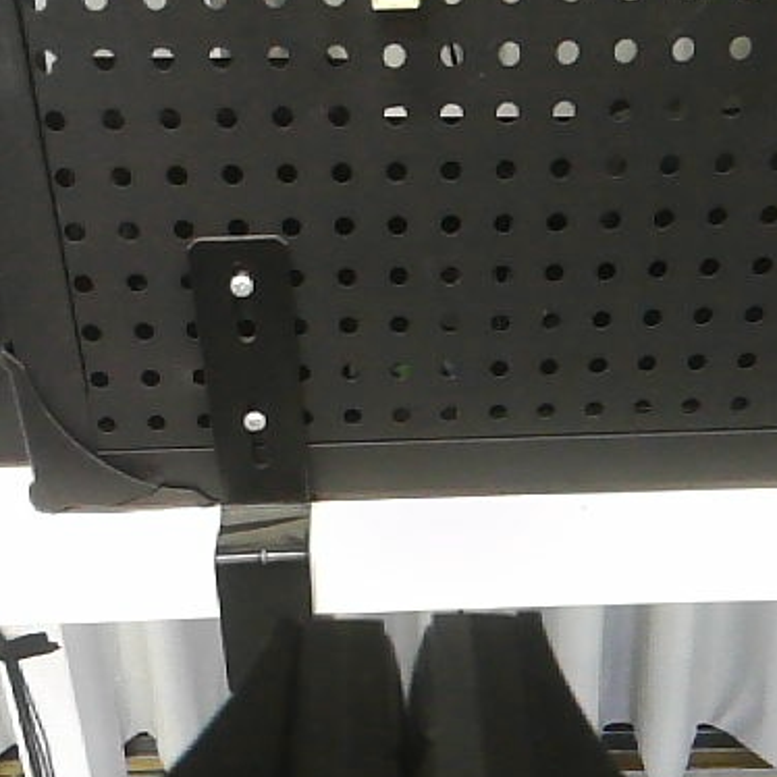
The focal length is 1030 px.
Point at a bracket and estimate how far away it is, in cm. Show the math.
Location: (237, 273)
Edge pixels: (219, 462), (306, 454)
Size in pixels = sqrt((306 - 219)**2 + (462 - 454)**2) = 87 px
Physical size ~ 2.9 cm
Distance from the camera = focal length * physical size / size in pixels = 1030 * 2.9 / 87 = 34.3 cm
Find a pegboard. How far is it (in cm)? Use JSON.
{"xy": [580, 204], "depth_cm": 31.5}
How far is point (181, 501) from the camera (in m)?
0.356
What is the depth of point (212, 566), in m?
0.333
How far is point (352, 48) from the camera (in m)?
0.289
